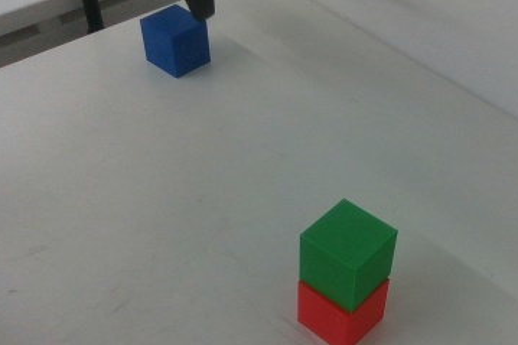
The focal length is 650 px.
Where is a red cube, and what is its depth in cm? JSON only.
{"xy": [342, 326], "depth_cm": 48.6}
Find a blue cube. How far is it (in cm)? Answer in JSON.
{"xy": [176, 38], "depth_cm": 69.6}
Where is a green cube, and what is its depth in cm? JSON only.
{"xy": [349, 240], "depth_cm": 45.1}
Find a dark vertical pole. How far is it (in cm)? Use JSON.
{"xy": [93, 20], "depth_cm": 86.3}
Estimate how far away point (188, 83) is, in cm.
72.7
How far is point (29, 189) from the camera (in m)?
0.592
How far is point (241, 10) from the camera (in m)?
0.846
